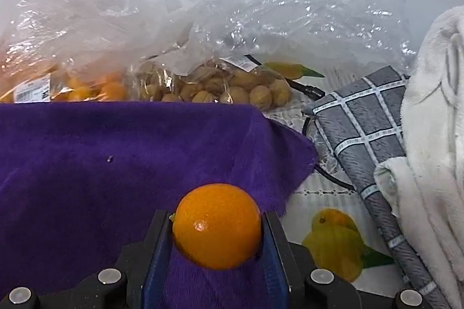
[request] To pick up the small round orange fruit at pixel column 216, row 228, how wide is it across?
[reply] 1.2 inches
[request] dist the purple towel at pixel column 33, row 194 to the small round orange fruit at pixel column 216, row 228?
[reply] 7.8 inches
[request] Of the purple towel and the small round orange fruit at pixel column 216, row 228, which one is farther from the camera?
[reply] the purple towel
